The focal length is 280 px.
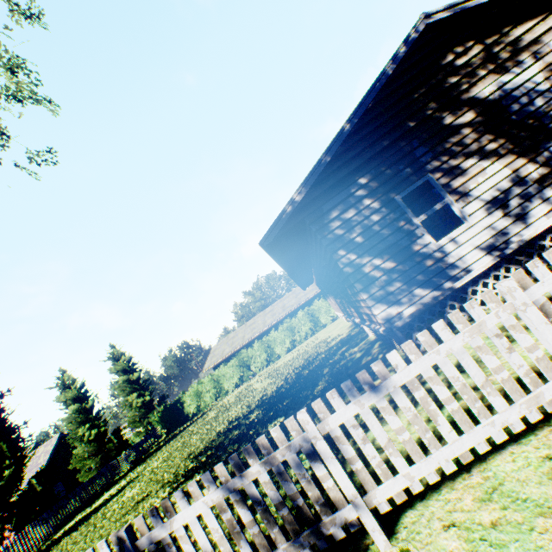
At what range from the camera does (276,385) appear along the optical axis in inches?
593

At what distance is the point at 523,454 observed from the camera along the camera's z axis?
2650 millimetres

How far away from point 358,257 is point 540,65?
21.1 feet

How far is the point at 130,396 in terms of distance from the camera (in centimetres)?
3228

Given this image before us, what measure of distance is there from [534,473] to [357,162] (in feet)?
21.8

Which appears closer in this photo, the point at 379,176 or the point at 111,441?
the point at 379,176

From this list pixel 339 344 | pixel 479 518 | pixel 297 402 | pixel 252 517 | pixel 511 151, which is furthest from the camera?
pixel 339 344

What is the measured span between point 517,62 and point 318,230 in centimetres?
636

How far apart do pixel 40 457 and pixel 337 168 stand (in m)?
48.6

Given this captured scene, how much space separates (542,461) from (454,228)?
16343mm

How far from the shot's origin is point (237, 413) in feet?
46.8

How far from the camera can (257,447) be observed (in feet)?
25.0

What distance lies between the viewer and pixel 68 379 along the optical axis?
2580 cm

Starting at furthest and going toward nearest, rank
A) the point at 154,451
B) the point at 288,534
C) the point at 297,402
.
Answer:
the point at 154,451 > the point at 297,402 > the point at 288,534

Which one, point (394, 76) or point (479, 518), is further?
point (394, 76)

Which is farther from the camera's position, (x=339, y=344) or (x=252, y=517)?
(x=339, y=344)

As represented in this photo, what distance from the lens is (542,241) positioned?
6398mm

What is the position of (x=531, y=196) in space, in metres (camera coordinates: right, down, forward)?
(5.97, -1.86, 6.45)

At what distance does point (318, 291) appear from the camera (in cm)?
3162

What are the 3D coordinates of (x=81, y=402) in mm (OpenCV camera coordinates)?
(-17903, 11631, 25406)

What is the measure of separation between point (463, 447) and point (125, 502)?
14963 mm

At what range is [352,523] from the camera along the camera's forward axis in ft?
9.23

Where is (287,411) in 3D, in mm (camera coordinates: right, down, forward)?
(385, 4487, 9117)
